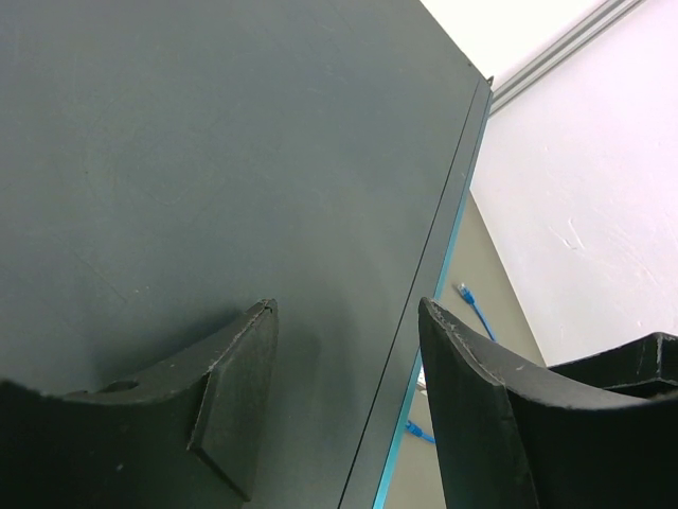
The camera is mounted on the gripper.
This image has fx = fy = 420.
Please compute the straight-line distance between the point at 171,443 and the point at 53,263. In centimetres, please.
8.8 centimetres
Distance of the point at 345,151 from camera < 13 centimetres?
no
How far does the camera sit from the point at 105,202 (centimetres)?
13.7 centimetres
